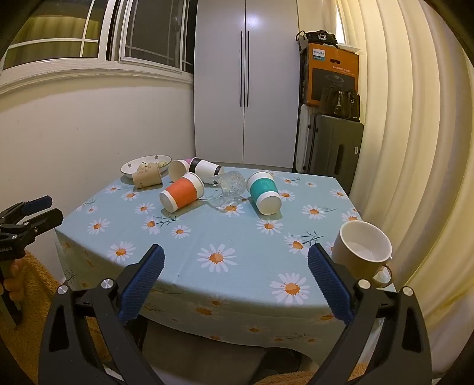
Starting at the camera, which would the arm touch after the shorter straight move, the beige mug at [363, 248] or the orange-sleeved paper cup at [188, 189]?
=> the beige mug
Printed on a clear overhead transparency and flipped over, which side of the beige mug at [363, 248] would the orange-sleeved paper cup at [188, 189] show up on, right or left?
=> right
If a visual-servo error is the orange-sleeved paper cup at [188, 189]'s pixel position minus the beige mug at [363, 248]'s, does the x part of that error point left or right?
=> left
